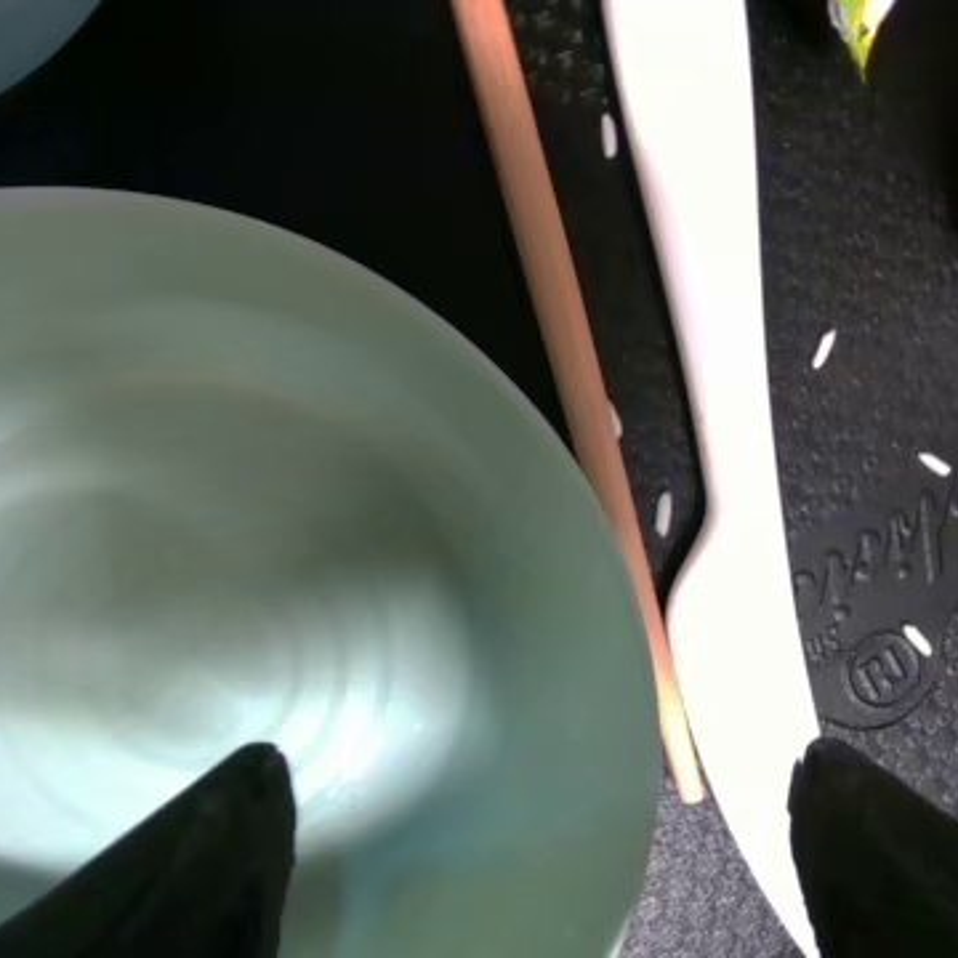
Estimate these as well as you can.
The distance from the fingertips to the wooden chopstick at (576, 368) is 7 centimetres.
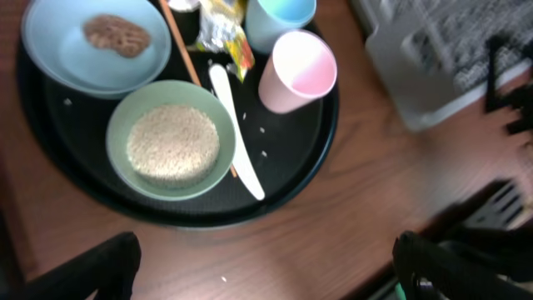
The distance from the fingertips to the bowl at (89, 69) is 30 centimetres.
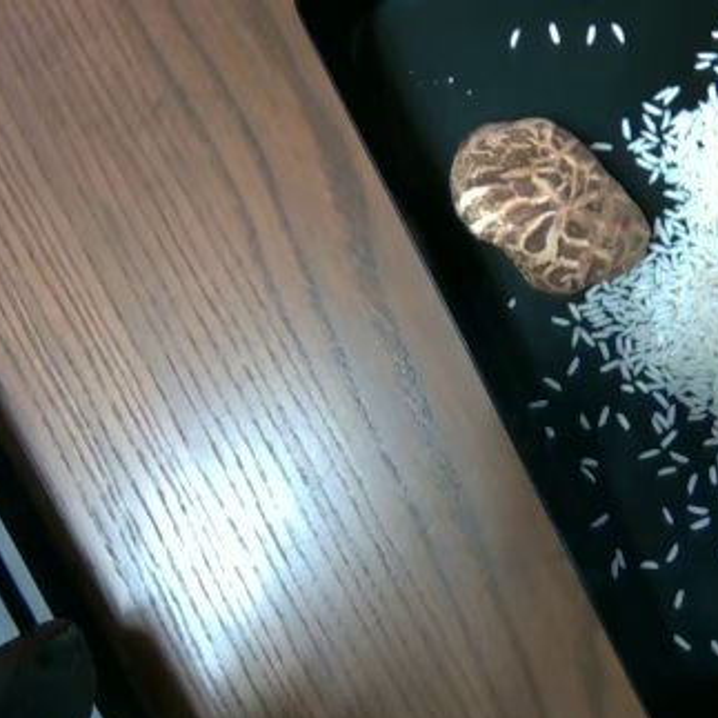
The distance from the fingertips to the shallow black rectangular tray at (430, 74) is 20 centimetres.
